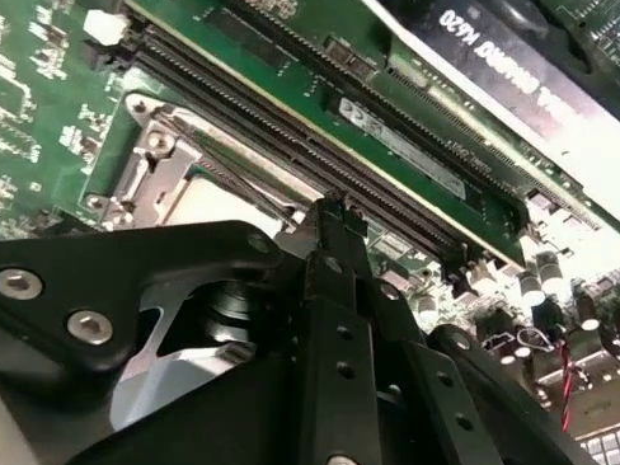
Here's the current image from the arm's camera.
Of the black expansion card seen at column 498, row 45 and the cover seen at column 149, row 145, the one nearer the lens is the black expansion card.
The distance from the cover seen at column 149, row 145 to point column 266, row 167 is 4.2 centimetres.
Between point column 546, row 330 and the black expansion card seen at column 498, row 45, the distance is 14.8 centimetres.
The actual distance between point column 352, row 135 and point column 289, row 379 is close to 7.8 centimetres.
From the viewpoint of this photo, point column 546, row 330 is 19.4 centimetres away.
